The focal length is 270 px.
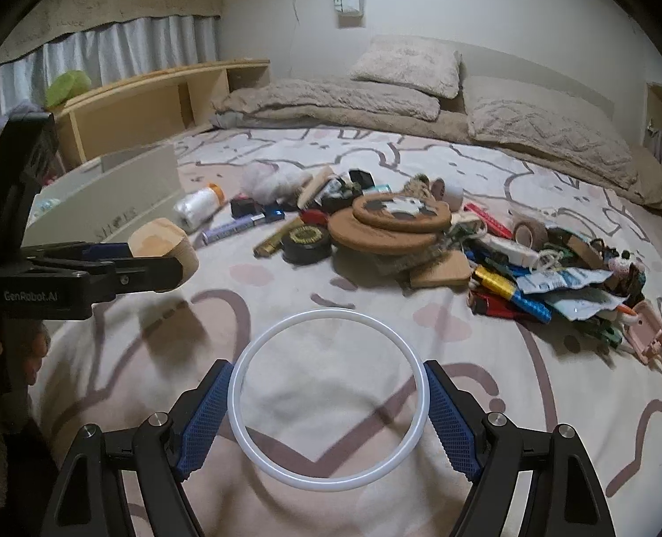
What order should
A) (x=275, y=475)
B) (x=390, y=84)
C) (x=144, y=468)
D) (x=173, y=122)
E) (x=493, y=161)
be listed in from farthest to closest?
(x=173, y=122) → (x=390, y=84) → (x=493, y=161) → (x=275, y=475) → (x=144, y=468)

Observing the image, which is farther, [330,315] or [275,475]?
[330,315]

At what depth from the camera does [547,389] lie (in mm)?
126

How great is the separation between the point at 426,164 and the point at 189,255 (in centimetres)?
47.7

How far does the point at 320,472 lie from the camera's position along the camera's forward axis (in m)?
0.105

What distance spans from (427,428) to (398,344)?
5.5cm

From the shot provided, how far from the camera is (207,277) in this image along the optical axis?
0.240m

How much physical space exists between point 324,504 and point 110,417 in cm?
15.0

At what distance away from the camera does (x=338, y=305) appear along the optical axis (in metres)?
0.202

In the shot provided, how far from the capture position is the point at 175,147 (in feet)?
2.459

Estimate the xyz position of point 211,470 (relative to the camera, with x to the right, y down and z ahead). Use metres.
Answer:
(-0.063, 0.104, 0.102)

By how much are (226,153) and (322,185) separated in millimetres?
454

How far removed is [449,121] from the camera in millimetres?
686

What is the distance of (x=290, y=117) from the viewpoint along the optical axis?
0.809 metres

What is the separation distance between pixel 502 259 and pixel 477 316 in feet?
0.189

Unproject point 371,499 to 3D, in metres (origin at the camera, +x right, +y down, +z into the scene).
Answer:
(0.019, 0.107, 0.092)

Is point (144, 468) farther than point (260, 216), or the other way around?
point (260, 216)

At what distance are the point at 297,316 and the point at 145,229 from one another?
0.474 ft

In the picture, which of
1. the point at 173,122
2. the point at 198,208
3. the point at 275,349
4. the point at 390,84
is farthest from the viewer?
the point at 173,122

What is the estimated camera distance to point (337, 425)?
128 mm

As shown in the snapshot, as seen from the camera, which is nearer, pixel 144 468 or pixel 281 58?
pixel 144 468

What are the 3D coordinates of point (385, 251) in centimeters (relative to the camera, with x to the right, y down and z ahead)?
(4.1, -1.3, 20.1)

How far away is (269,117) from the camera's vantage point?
83.1cm
